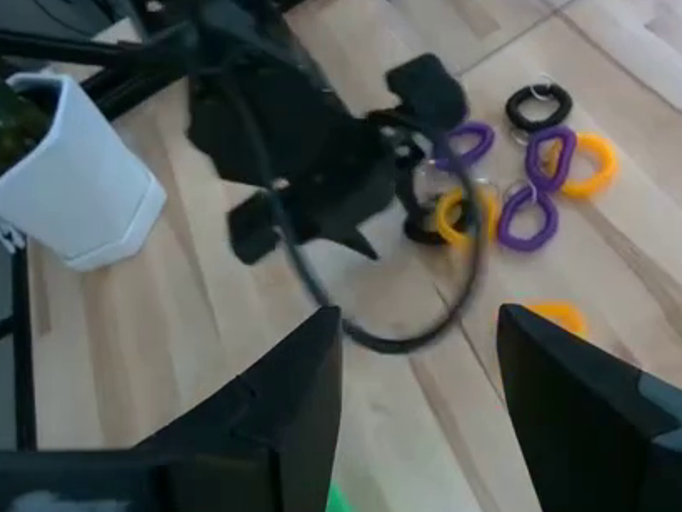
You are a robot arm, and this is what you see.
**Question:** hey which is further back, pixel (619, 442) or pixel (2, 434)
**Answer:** pixel (2, 434)

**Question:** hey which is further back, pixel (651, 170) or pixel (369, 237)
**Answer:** pixel (369, 237)

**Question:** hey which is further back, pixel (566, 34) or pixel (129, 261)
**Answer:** pixel (129, 261)

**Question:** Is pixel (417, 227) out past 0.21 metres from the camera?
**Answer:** yes

